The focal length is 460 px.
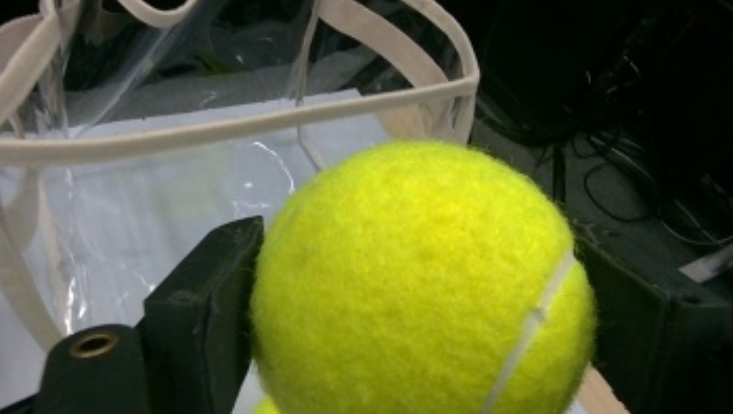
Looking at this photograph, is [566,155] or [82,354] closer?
[82,354]

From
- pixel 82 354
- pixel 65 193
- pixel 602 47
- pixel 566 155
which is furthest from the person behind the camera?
pixel 566 155

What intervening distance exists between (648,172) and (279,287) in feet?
6.277

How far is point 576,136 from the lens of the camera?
68.75 inches

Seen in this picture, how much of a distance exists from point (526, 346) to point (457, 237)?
0.019 meters

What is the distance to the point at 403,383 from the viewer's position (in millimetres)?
66

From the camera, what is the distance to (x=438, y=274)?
6.8 centimetres

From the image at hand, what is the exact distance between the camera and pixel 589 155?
1689 mm

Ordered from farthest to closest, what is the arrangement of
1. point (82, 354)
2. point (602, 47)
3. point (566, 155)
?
point (566, 155) → point (602, 47) → point (82, 354)

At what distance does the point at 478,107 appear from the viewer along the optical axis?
5.570 ft

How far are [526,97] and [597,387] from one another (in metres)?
1.397

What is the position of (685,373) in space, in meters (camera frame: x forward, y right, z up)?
(0.066, 0.048, -0.025)

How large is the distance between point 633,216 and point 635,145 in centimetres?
41.1

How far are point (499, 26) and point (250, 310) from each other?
1.567m

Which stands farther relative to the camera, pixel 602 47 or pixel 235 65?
pixel 602 47

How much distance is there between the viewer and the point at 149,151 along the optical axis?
17.1 centimetres

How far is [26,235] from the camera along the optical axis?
0.188 metres

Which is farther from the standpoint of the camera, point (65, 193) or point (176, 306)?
point (65, 193)

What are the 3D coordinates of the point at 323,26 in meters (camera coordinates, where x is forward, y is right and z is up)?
(0.377, -0.035, 0.148)

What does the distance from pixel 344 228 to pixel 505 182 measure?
30mm

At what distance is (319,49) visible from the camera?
39.1 cm

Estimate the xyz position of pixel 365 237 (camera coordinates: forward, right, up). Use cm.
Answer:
(7.2, 0.0, -0.5)

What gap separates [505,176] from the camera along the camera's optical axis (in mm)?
83
